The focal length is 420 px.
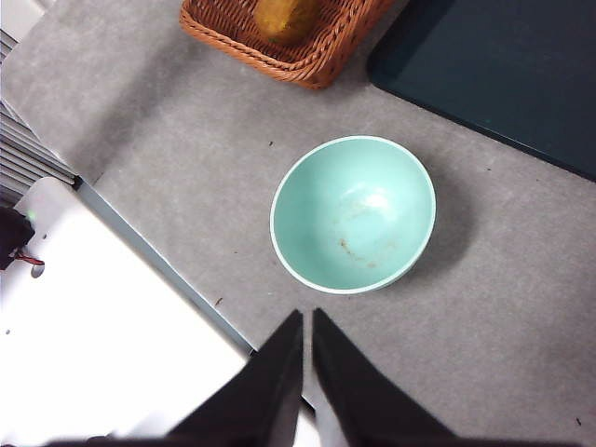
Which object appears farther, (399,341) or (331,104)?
(331,104)

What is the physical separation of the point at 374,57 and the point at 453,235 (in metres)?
0.189

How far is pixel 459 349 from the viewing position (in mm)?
294

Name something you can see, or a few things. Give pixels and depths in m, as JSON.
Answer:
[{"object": "white platform", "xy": [92, 327], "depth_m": 0.405}, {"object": "golden oval fruit", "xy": [288, 16], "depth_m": 0.399}, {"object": "wicker basket", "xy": [278, 49], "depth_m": 0.439}, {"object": "bowl", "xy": [353, 213], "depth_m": 0.353}]

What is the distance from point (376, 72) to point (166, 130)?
0.236 m

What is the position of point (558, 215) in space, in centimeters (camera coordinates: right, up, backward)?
(18.0, 0.5, -30.1)

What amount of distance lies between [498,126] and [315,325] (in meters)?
0.289

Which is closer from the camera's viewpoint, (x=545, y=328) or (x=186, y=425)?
(x=186, y=425)

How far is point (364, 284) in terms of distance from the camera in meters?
0.305

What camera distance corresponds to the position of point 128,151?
0.476m

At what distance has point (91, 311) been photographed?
413mm

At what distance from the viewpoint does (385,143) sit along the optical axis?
300 millimetres

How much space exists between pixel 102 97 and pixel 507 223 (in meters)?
0.480

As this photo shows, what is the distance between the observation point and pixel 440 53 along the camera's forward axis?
1.232 feet

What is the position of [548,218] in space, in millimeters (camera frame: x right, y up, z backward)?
(175, 3, -303)

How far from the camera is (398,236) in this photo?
329mm

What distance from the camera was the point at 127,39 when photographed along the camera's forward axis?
1.800 ft

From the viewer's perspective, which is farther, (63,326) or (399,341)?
(63,326)
